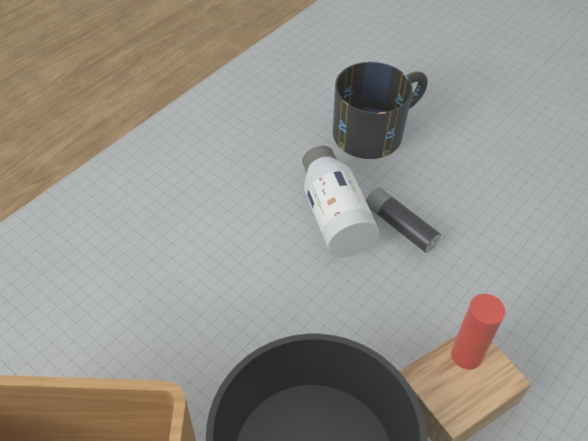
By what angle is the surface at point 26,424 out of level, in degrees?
90
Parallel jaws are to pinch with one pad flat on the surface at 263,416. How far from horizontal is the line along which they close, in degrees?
90
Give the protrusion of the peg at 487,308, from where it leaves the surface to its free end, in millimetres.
65
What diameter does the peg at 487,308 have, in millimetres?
23
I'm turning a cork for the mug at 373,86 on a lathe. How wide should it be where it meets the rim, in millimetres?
68
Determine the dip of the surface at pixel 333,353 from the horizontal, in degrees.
82
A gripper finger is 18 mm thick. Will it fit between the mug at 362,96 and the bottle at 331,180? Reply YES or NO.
YES
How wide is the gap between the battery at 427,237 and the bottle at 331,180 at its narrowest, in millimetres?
7
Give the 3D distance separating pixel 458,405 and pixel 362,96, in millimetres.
333
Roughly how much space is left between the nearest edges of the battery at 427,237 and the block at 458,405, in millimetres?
87
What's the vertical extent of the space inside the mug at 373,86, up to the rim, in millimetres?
56
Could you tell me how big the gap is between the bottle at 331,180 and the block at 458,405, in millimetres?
110
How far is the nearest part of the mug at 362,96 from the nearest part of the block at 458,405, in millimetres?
204
